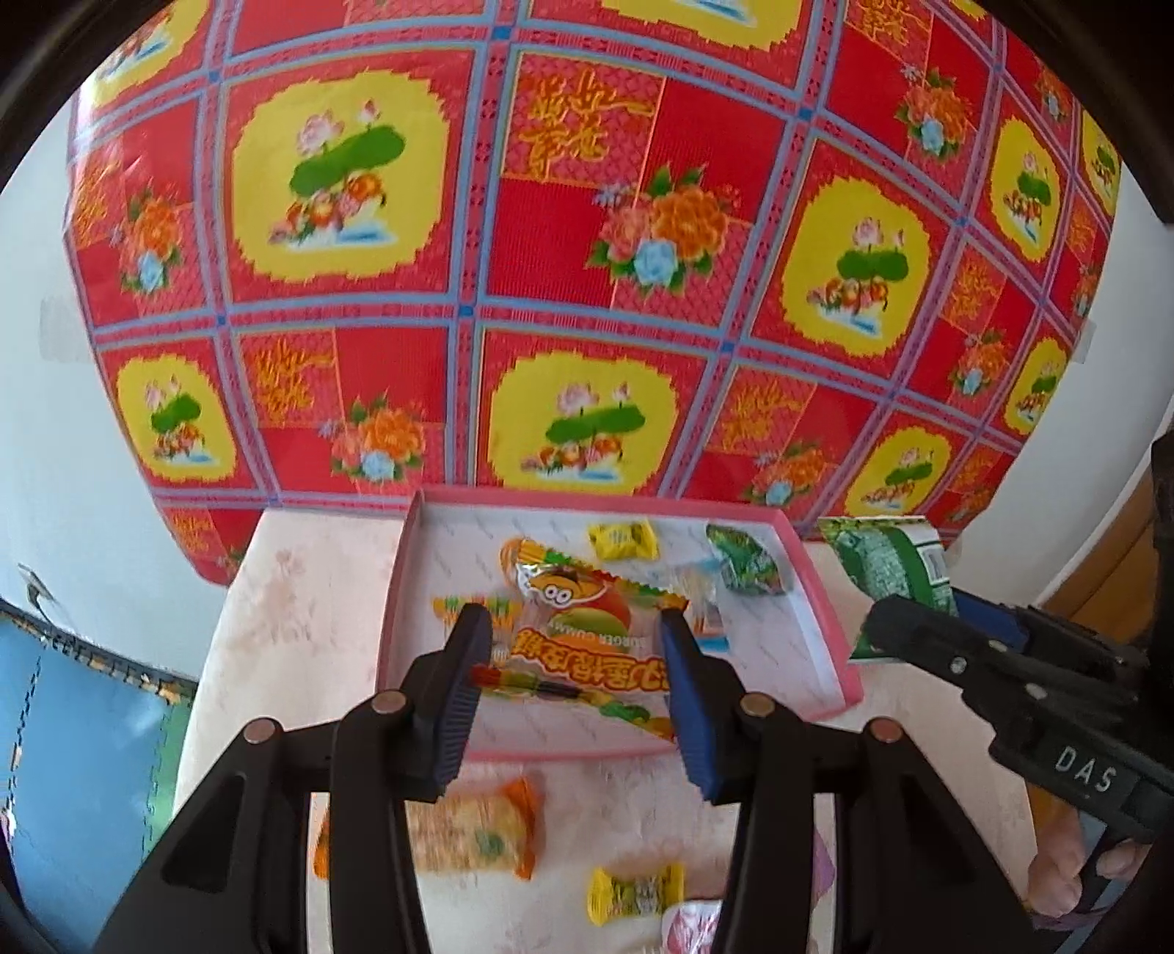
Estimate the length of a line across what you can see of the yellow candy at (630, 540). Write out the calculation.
True size ≈ 4.6 cm
Opposite edges: (592, 544), (656, 539)
Size in the image = √((656 - 592)² + (544 - 539)²) = 64 px
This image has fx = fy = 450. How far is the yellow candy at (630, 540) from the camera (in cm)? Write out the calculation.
Depth = focal length × true size / size in the image = 450 × 4.6 / 64 = 32.3 cm
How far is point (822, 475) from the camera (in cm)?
31.8
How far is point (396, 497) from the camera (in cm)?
29.7
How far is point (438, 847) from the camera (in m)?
0.147
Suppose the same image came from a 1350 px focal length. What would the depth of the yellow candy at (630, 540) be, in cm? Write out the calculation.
Depth = focal length × true size / size in the image = 1350 × 4.6 / 64 = 97.0 cm
